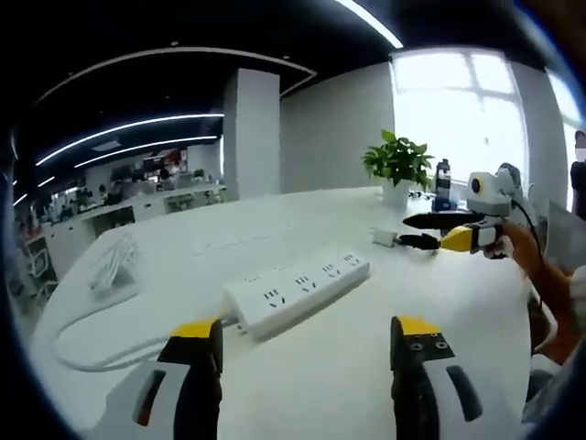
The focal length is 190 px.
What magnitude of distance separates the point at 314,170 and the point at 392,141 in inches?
92.28

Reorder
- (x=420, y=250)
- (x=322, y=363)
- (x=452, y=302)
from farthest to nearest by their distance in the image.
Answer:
(x=420, y=250)
(x=452, y=302)
(x=322, y=363)

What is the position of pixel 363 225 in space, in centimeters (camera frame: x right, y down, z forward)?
(18.3, -1.4, 55.0)

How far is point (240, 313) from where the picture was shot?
7.11 inches

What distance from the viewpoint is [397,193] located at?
826 millimetres

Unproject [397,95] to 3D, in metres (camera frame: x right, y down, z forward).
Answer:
(1.219, -1.695, 1.795)

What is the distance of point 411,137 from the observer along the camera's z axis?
1891mm

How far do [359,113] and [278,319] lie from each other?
2755mm

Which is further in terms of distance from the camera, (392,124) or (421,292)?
(392,124)

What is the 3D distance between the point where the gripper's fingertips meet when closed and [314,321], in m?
0.10

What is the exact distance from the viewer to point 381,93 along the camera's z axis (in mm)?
1892

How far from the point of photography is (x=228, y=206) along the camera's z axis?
0.83m

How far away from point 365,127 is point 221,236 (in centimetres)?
245.4

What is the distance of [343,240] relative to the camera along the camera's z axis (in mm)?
435

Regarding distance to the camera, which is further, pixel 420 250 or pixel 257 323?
pixel 420 250

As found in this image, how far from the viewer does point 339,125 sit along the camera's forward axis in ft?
8.23

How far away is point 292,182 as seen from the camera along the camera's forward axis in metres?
3.56

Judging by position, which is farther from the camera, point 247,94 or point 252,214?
point 247,94

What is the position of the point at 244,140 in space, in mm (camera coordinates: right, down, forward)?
(-856, -1348, 2630)

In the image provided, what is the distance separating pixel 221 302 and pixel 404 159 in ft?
2.94

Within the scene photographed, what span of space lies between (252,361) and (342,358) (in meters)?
0.09

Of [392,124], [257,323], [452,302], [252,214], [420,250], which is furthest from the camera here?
[392,124]

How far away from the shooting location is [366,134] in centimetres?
223.7

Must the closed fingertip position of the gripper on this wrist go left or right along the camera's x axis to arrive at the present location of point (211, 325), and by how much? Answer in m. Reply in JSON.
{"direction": "left", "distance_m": 0.046}

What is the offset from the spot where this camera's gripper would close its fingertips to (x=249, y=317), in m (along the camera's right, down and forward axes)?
(-0.049, 0.036, 0.049)

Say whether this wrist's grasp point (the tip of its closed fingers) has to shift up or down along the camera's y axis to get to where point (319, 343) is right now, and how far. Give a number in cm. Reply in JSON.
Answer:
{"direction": "down", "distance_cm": 6.5}

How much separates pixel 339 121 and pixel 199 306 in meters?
2.91
